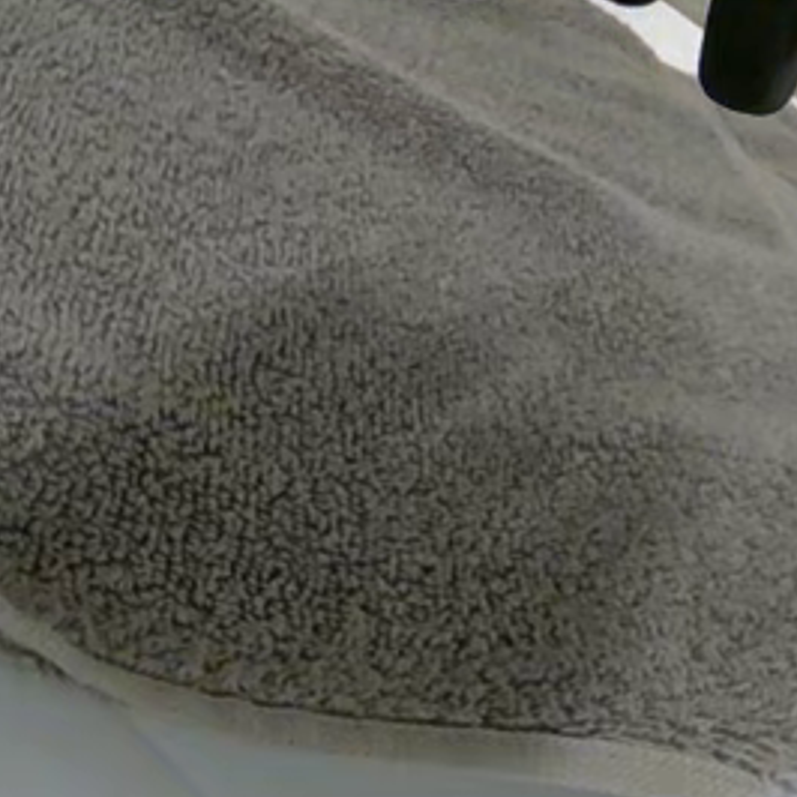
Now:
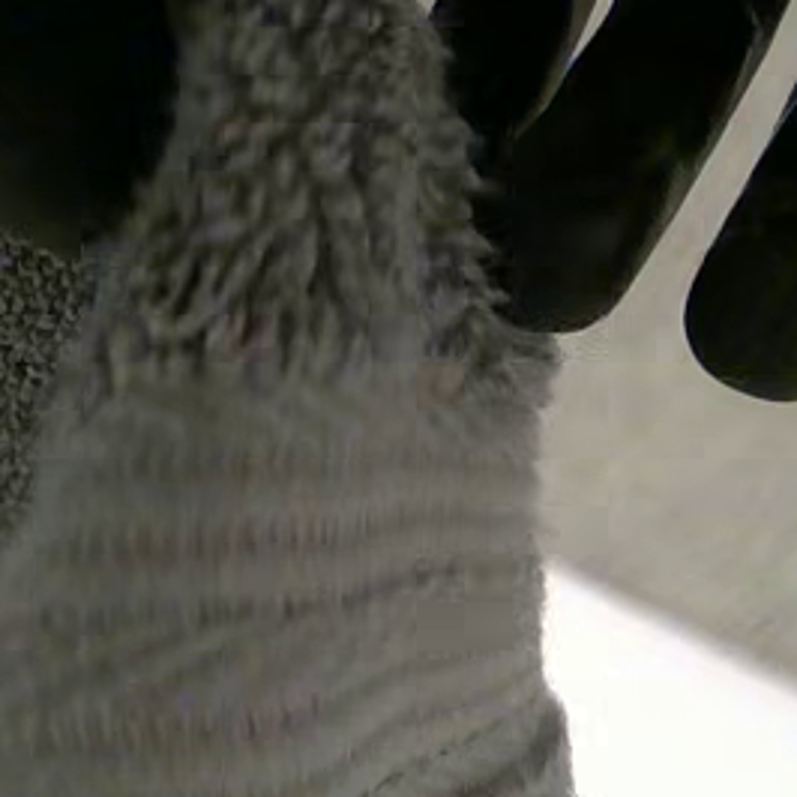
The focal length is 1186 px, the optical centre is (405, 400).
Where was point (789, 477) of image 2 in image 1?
out of view
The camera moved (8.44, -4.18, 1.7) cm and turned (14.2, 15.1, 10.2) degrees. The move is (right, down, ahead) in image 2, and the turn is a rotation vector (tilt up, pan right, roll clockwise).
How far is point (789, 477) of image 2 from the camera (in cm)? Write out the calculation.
Same point in image 1: out of view, so can't triangulate
Estimated depth ≈ 58.0 cm
